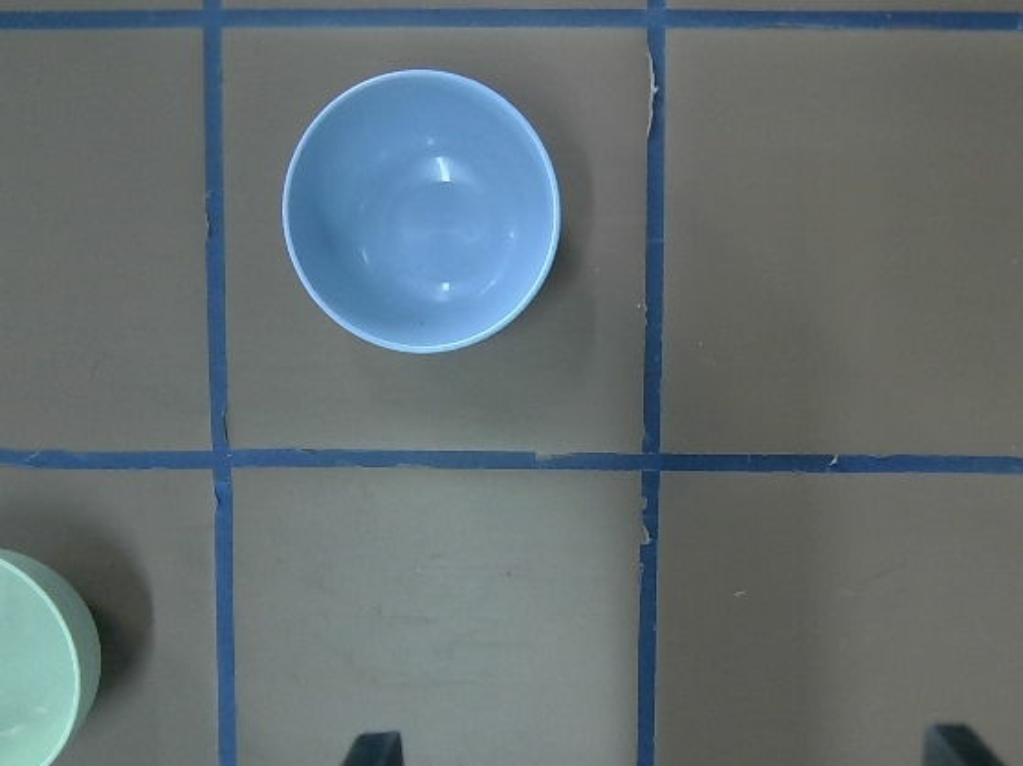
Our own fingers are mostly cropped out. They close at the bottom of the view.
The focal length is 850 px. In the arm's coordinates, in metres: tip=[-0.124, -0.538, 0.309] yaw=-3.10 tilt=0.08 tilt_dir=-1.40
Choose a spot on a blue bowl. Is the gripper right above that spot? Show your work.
Blue bowl: pixel (420, 207)
Spot straight below the gripper: (625, 527)
Error right in the image ≈ -0.107 m
Error up in the image ≈ 0.177 m
Image right, in the arm's axes = (cos(yaw), sin(yaw)) = (cos(-3.10), sin(-3.10)) = (-0.999, -0.042)
Image up, in the arm's axes = (-sin(yaw), cos(yaw)) = (0.042, -0.999)
Move = error right × image right + error up × image up = -0.107 × (-0.999, -0.042) + 0.177 × (0.042, -0.999) = (0.114, -0.172) m
New position = tip + move = (-0.124, -0.538) + (0.114, -0.172) = (-0.010, -0.710) m
Length of the move = √(0.114² + (-0.172)²) = 0.206 m
Lined up (within 0.02 m)? 0.206 ≥ 0.02, so no
